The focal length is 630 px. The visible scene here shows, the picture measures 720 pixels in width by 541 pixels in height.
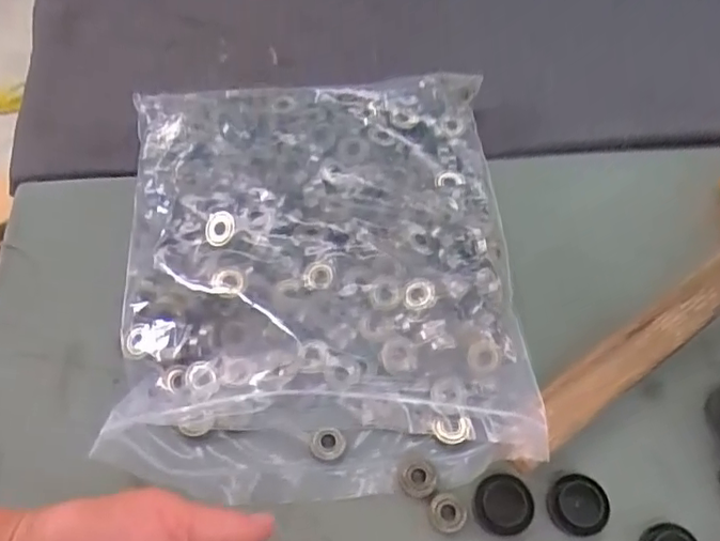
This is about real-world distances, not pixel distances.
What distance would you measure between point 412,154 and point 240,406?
0.20 metres

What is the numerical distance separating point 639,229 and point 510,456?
22.2 cm

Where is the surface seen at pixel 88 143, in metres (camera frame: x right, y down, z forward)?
(-0.222, -0.103, 0.511)

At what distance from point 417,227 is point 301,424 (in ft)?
0.44

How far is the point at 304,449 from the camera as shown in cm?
35.9

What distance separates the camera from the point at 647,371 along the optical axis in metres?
0.36

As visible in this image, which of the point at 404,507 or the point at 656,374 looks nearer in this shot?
the point at 404,507

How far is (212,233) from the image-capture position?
38.3cm

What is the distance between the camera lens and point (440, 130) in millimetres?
439

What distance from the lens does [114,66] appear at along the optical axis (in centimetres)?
64.8

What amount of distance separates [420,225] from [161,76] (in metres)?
0.34

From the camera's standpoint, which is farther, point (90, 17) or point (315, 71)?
point (90, 17)

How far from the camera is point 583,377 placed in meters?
0.35

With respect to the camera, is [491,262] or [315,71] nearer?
[491,262]

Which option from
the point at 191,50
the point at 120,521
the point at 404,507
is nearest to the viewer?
the point at 120,521

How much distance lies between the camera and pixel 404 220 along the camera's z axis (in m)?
0.38

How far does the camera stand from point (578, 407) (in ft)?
1.15

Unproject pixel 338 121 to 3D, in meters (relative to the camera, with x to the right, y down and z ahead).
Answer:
(-0.015, -0.102, 0.430)

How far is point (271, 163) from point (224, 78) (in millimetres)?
187

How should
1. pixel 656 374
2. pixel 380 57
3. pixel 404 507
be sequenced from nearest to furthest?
1. pixel 404 507
2. pixel 656 374
3. pixel 380 57

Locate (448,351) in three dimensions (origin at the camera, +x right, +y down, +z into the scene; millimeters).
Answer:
(51, 47, 361)

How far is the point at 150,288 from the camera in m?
0.37

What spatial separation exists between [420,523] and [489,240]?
0.17 metres
